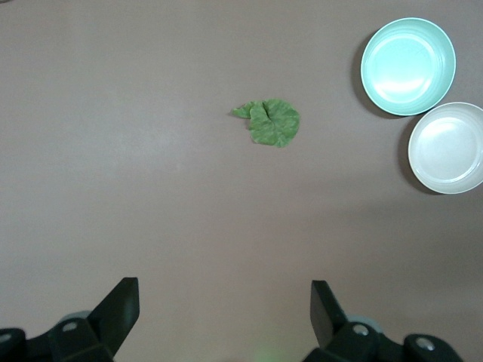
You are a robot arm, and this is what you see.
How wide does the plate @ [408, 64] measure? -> Approx. 19.5cm
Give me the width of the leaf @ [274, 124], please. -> Approx. 10.7cm
